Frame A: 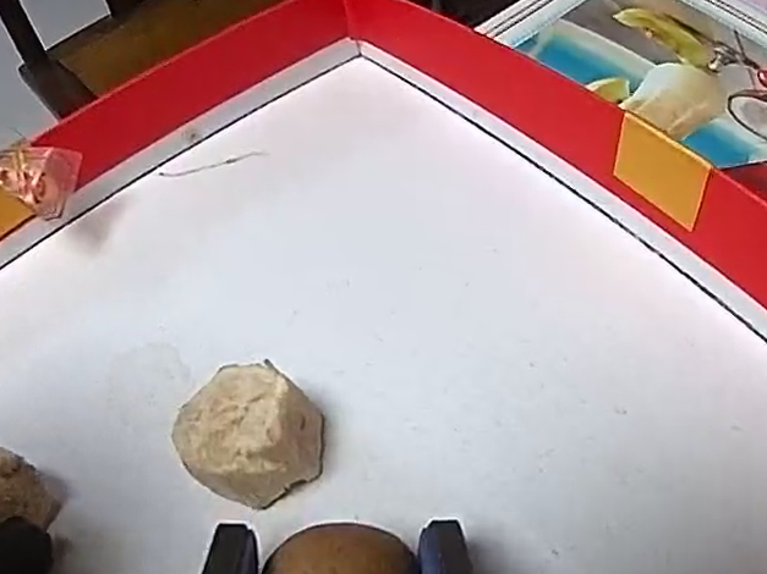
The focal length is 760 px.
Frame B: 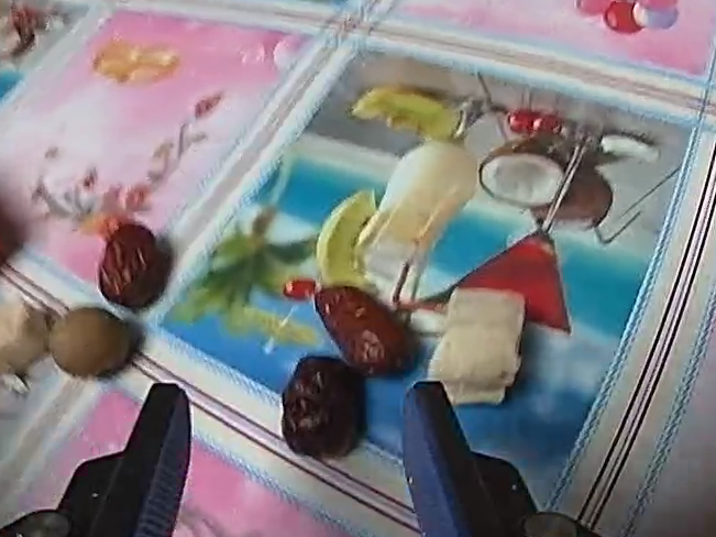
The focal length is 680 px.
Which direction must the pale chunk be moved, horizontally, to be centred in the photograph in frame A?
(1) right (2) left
1
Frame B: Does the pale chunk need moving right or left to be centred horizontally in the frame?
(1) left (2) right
1
